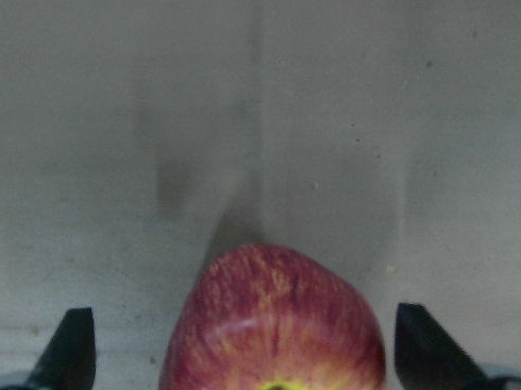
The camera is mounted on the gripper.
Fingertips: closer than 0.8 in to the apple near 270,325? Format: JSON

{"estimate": false}

